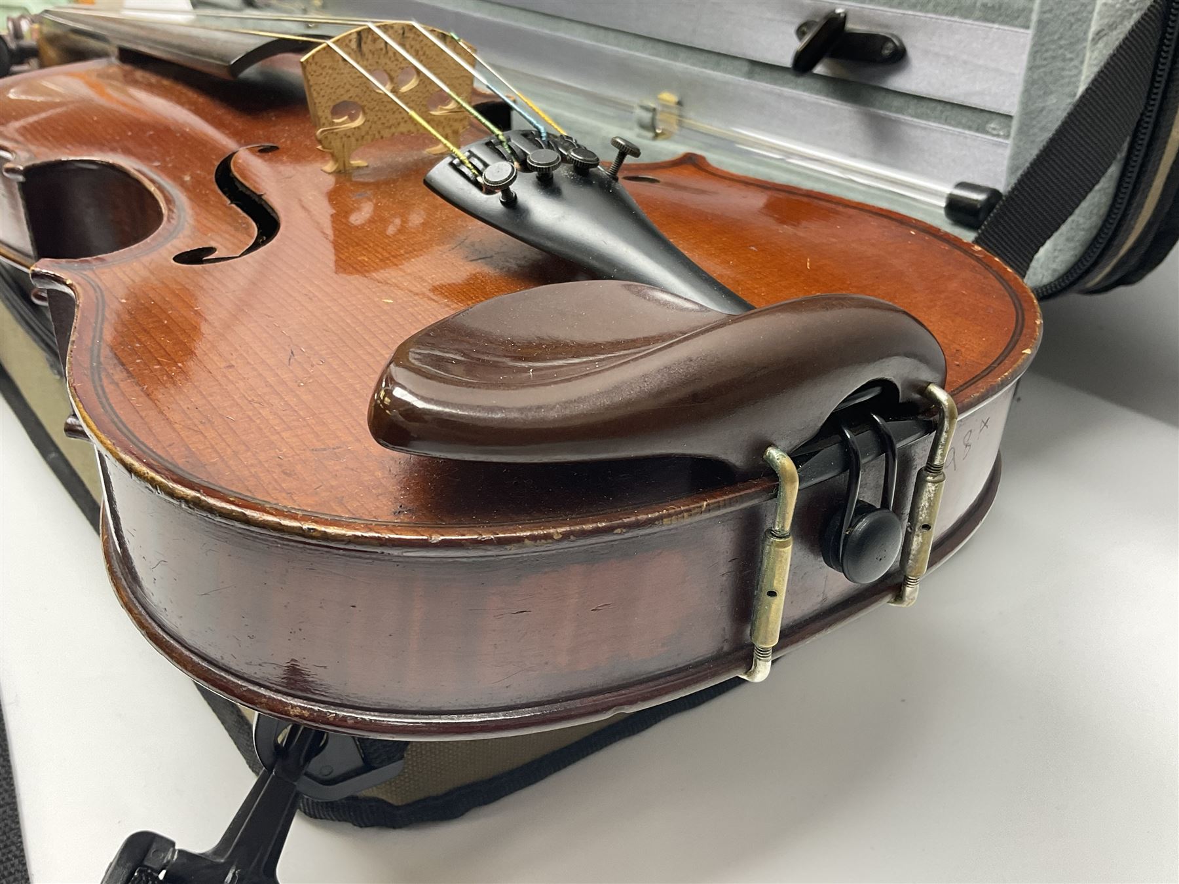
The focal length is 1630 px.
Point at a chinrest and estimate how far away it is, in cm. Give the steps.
Position in the image: (638, 375)
Edges: (374, 394), (940, 356)
Apparent size = sqrt((940 - 374)**2 + (394 - 356)**2) = 567 px
Physical size ~ 9.8 cm
Depth = focal length * physical size / apparent size = 1630 * 9.8 / 567 = 28.2 cm
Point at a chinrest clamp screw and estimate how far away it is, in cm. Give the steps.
Position in the image: (772, 568)
Edges: (758, 679), (786, 455)
Apparent size = sqrt((786 - 758)**2 + (679 - 455)**2) = 226 px
Physical size ~ 4.1 cm
Depth = focal length * physical size / apparent size = 1630 * 4.1 / 226 = 29.6 cm
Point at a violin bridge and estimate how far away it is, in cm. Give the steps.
Position in the image: (386, 88)
Edges: (309, 109), (473, 64)
Apparent size = sqrt((473 - 309)**2 + (109 - 64)**2) = 170 px
Physical size ~ 4.5 cm
Depth = focal length * physical size / apparent size = 1630 * 4.5 / 170 = 43.1 cm
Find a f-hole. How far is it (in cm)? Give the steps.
Position in the image: (241, 204)
Edges: (216, 263), (266, 144)
Apparent size = sqrt((266 - 216)**2 + (263 - 144)**2) = 129 px
Physical size ~ 3.2 cm
Depth = focal length * physical size / apparent size = 1630 * 3.2 / 129 = 40.4 cm
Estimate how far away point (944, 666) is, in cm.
43.6
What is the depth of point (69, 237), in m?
0.440
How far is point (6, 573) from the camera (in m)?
0.475
